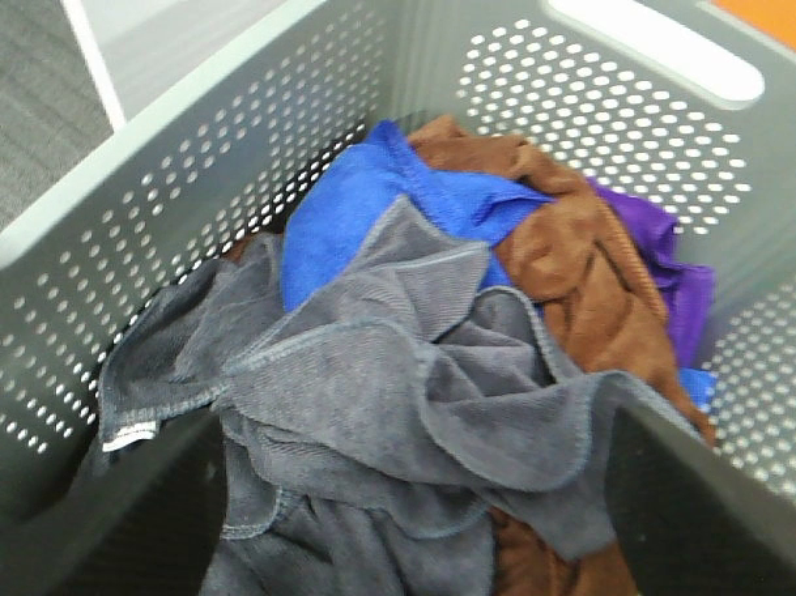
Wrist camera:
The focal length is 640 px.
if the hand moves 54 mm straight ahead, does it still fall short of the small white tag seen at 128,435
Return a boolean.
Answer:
True
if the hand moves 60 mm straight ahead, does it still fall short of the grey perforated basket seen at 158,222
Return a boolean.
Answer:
True
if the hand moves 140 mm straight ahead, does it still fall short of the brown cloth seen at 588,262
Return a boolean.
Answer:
True
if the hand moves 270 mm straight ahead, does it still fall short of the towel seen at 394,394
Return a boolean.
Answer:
False
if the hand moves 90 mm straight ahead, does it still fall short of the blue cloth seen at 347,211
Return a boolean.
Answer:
True
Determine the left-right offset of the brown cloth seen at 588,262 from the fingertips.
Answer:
Roughly 3.8 in right.
